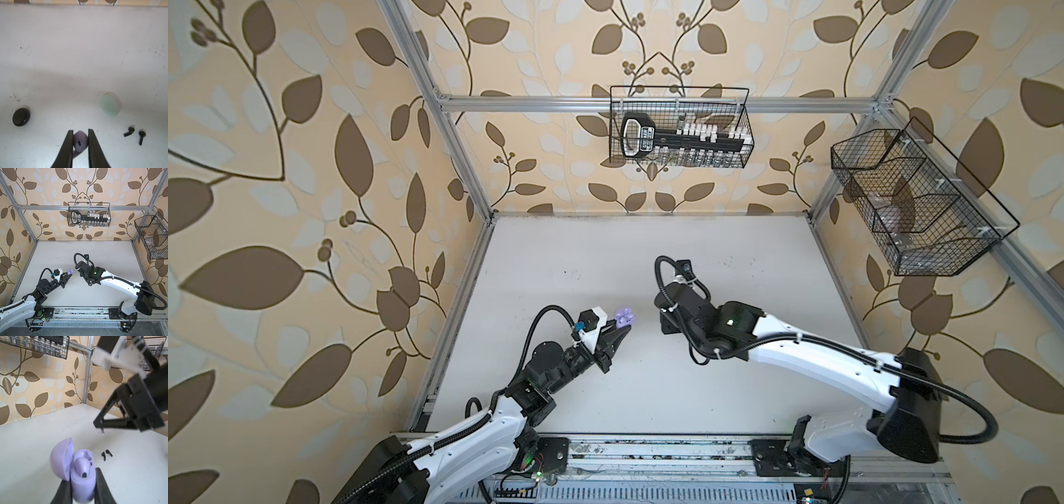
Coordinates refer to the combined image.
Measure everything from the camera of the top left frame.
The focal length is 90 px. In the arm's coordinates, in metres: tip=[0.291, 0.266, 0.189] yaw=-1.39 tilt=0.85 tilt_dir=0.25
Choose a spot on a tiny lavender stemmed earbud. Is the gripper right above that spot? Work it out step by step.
Tiny lavender stemmed earbud: at (80, 141)
Where the gripper would land: (79, 135)
Error right in the picture ≈ 0.003 m
Error up in the picture ≈ -0.003 m
Picture right, in the arm's axes = (cos(yaw), sin(yaw)) = (cos(-1.39), sin(-1.39)) = (0.180, -0.984)
Picture up, in the arm's axes = (-sin(yaw), cos(yaw)) = (0.984, 0.180)
Move = error right * picture right + error up * picture up = 0.003 * (0.180, -0.984) + (-0.003) * (0.984, 0.180) = (-0.002, -0.003) m
New position = tip + move = (0.291, 0.266) + (-0.002, -0.003) = (0.289, 0.263) m
Distance to move = sqrt((-0.002)^2 + (-0.003)^2) = 0.004 m
Lined up (within 0.02 m)? 0.004 < 0.02, so yes
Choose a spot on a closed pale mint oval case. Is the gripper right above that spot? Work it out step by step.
Closed pale mint oval case: at (110, 105)
Where the gripper would land: (79, 135)
Error right in the picture ≈ 0.072 m
Error up in the picture ≈ 0.049 m
Picture right, in the arm's axes = (cos(yaw), sin(yaw)) = (cos(-1.39), sin(-1.39)) = (0.180, -0.984)
Picture up, in the arm's axes = (-sin(yaw), cos(yaw)) = (0.984, 0.180)
Move = error right * picture right + error up * picture up = 0.072 * (0.180, -0.984) + 0.049 * (0.984, 0.180) = (0.061, -0.062) m
New position = tip + move = (0.291, 0.266) + (0.061, -0.062) = (0.352, 0.204) m
Distance to move = sqrt(0.061^2 + (-0.062)^2) = 0.087 m
Lined up (within 0.02 m)? 0.087 >= 0.02, so no
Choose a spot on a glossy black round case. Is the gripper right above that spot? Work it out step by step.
Glossy black round case: at (21, 117)
Where the gripper would land: (79, 135)
Error right in the picture ≈ -0.184 m
Error up in the picture ≈ 0.024 m
Picture right, in the arm's axes = (cos(yaw), sin(yaw)) = (cos(-1.39), sin(-1.39)) = (0.180, -0.984)
Picture up, in the arm's axes = (-sin(yaw), cos(yaw)) = (0.984, 0.180)
Move = error right * picture right + error up * picture up = -0.184 * (0.180, -0.984) + 0.024 * (0.984, 0.180) = (-0.010, 0.185) m
New position = tip + move = (0.291, 0.266) + (-0.010, 0.185) = (0.281, 0.451) m
Distance to move = sqrt((-0.010)^2 + 0.185^2) = 0.185 m
Lined up (within 0.02 m)? 0.185 >= 0.02, so no
